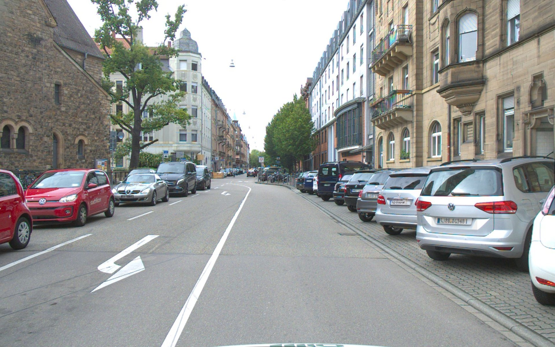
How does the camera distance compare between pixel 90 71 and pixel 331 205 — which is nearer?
pixel 331 205

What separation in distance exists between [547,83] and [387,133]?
58.7ft

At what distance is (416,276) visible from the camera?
712cm

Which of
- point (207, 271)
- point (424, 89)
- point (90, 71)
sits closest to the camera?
point (207, 271)

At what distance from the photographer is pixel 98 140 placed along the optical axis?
1466 inches

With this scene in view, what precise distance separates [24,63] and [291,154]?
1993 inches

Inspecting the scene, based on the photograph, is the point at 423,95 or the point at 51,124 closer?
the point at 423,95

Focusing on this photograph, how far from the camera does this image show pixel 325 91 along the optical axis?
69700 millimetres

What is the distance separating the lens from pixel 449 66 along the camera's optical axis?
20.2m

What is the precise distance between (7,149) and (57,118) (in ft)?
16.4

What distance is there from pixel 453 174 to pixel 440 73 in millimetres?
14545

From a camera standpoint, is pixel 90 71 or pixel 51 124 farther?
pixel 90 71

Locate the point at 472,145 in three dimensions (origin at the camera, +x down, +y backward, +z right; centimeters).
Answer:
(-104, -2046, 836)

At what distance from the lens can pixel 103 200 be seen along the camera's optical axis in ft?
45.1

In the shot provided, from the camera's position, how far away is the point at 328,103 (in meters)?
65.8

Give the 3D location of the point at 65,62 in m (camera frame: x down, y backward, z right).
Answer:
(-7.60, -34.22, -15.91)

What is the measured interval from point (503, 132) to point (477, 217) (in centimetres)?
1320

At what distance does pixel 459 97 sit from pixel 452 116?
2.36 metres

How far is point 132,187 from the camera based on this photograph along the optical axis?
62.0ft

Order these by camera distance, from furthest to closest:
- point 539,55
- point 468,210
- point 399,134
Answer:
point 399,134, point 539,55, point 468,210

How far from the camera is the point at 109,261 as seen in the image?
7.78 metres

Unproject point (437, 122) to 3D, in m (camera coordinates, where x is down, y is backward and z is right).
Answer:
(-2.49, -25.37, 8.46)

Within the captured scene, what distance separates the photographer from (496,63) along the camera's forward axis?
18.3 meters
